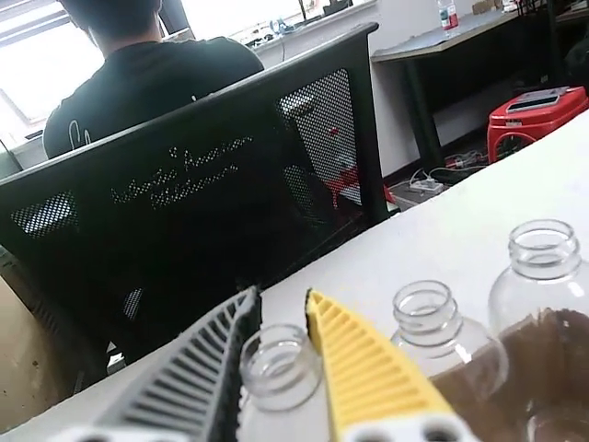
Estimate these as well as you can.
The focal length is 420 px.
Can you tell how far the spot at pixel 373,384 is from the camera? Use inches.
3.6 inches
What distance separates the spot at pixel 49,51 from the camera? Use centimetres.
189.3 centimetres
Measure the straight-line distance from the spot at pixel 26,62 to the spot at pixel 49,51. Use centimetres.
11.5 centimetres
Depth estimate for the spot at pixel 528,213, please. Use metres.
0.374 metres
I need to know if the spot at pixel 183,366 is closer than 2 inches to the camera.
no
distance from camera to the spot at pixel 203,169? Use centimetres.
49.7 centimetres
